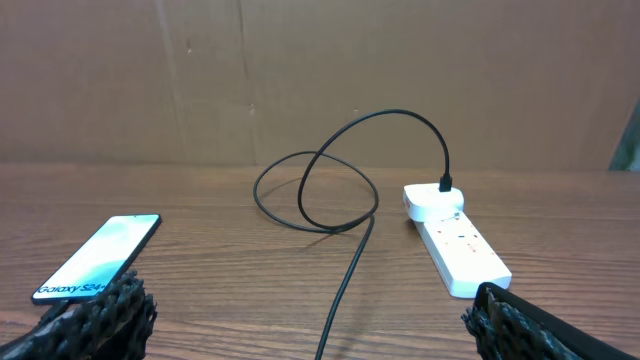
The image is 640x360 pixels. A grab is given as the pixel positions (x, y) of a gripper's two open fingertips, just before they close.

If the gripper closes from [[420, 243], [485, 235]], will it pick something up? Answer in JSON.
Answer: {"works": true}

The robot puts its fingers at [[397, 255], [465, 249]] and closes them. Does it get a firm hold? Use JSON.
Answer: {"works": false, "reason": "finger_hits_object"}

